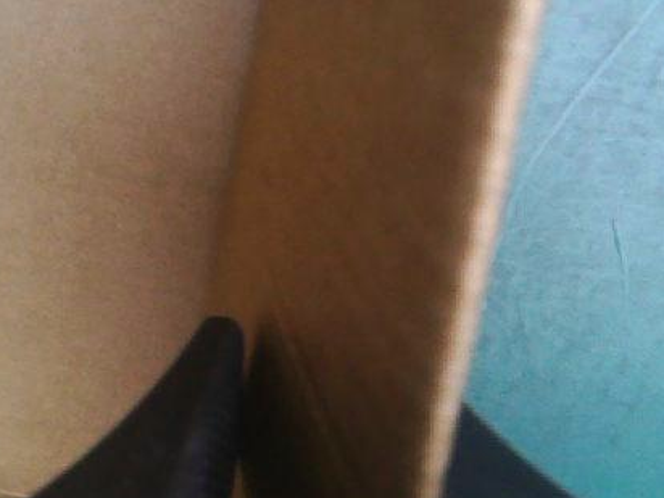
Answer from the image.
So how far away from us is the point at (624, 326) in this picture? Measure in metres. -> about 0.19 metres
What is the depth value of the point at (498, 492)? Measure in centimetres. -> about 8 centimetres
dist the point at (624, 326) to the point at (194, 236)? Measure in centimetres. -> about 10 centimetres
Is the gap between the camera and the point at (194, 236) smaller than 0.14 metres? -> no
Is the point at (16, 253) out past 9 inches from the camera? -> no
